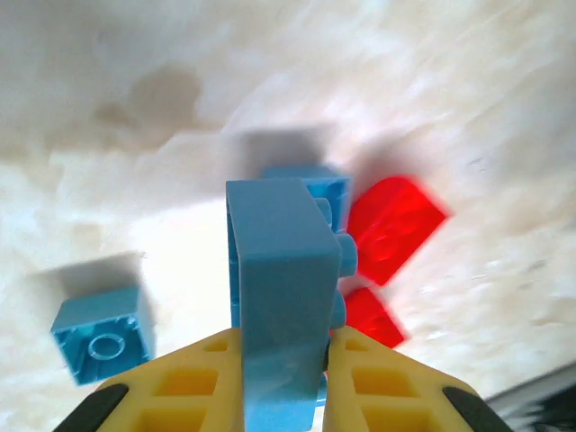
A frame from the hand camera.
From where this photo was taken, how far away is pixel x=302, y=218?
It's 76 mm away.
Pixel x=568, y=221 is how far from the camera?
225 mm from the camera.
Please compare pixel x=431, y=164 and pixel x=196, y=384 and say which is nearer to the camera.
Closer: pixel x=196, y=384
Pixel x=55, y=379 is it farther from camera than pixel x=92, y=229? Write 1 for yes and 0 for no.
1
